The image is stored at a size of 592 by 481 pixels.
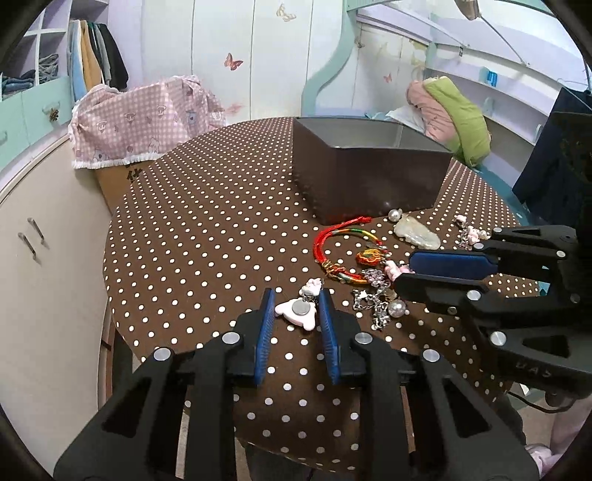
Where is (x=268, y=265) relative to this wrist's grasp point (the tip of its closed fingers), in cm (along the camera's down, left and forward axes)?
(-1.6, 1.8, 2.2)

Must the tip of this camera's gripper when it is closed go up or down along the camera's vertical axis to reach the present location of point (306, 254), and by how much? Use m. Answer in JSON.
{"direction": "up", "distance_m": 0.024}

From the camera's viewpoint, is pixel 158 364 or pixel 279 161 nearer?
pixel 158 364

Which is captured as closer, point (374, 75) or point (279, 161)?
point (279, 161)

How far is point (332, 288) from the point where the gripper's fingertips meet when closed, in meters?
0.025

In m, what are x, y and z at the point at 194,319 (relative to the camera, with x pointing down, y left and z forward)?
(0.048, 0.060, 0.118)

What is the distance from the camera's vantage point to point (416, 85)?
1.102 metres

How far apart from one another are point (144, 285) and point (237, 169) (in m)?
0.177

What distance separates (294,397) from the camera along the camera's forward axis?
0.294ft

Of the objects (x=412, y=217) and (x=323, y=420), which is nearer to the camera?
(x=323, y=420)

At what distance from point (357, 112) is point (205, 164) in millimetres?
1713

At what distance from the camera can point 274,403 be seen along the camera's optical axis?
3.42 inches

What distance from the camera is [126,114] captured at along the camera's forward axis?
0.599m

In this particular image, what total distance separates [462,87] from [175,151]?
1.920 meters

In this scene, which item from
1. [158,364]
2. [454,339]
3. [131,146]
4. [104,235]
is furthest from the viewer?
[104,235]

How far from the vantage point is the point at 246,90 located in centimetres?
128.2

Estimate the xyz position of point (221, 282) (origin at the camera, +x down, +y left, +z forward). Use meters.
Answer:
(0.028, 0.049, 0.140)

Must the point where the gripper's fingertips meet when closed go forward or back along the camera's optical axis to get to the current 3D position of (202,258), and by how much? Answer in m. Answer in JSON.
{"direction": "forward", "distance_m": 0.023}

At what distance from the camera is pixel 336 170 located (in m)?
0.153

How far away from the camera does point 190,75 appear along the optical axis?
1.076 metres

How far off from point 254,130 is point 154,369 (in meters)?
0.412

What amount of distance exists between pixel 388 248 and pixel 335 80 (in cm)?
168.6

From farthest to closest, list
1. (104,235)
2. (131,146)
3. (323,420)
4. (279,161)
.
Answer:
1. (104,235)
2. (131,146)
3. (279,161)
4. (323,420)

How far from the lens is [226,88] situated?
48.45 inches

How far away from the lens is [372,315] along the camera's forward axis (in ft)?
0.414

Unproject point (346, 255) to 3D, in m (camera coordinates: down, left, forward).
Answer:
(0.012, -0.037, 0.163)

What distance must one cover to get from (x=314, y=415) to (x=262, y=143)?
1.119 feet
